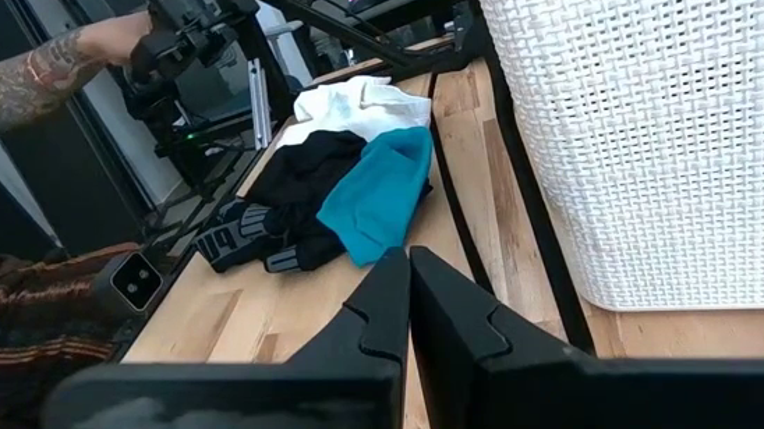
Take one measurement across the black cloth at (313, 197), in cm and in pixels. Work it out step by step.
Physical size ≈ 15.5 cm
Endpoints: (254, 258), (366, 144)
Size in the image = √((366 − 254)² + (258 − 144)²) = 160 px
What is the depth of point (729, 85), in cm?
15.6
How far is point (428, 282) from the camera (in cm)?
8.3
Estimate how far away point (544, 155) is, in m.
0.198
